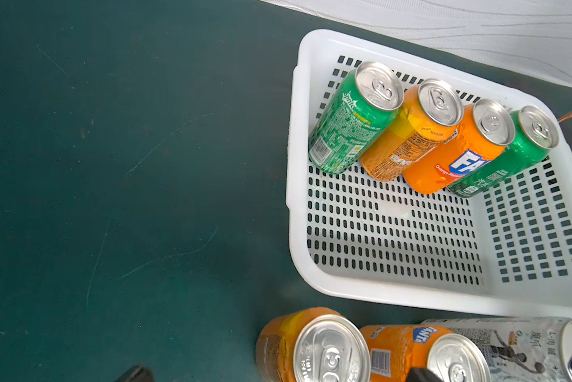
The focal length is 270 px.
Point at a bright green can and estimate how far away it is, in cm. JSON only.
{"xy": [367, 99], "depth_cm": 24.6}
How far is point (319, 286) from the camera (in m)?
0.20
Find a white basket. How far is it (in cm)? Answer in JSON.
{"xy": [503, 252], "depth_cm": 35.0}
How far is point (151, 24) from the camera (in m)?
0.36
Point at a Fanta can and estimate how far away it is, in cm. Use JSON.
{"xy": [428, 347], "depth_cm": 19.4}
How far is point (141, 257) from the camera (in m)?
0.27
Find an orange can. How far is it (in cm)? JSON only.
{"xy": [484, 133], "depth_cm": 27.6}
